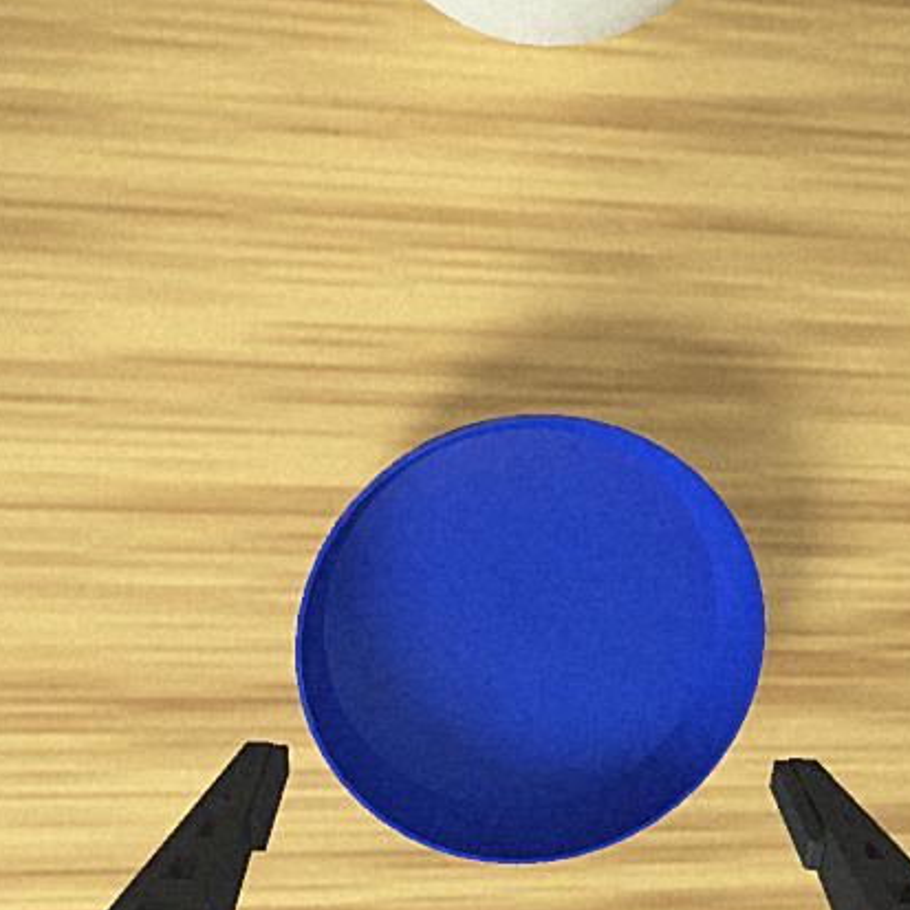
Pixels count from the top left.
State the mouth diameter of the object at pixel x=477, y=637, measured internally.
~9.3 cm
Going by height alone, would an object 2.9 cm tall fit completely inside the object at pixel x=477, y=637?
Nope
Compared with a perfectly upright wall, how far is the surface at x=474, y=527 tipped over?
~90°
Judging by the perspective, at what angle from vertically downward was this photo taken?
~12°
